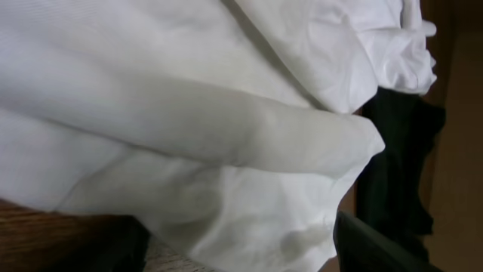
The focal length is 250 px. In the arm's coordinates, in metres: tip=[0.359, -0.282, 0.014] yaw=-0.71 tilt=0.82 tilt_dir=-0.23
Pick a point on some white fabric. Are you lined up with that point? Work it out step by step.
White fabric: at (164, 129)
Where the gripper would land, going straight down: (196, 202)
Gap right in the picture ≈ -0.017 m
Gap up in the picture ≈ 0.037 m
Picture right, in the arm's axes = (cos(yaw), sin(yaw)) = (cos(-0.71), sin(-0.71)) = (0.758, -0.652)
Picture up, in the arm's axes = (-sin(yaw), cos(yaw)) = (0.652, 0.758)
Move = gap right × picture right + gap up × picture up = -0.017 × (0.758, -0.652) + 0.037 × (0.652, 0.758) = (0.011, 0.039) m
Goal = tip + move = (0.359, -0.282) + (0.011, 0.039) = (0.370, -0.243) m
Distance to move = √(0.011² + 0.039²) = 0.041 m
Lined up (within 0.02 m)? 0.041 ≥ 0.02, so no
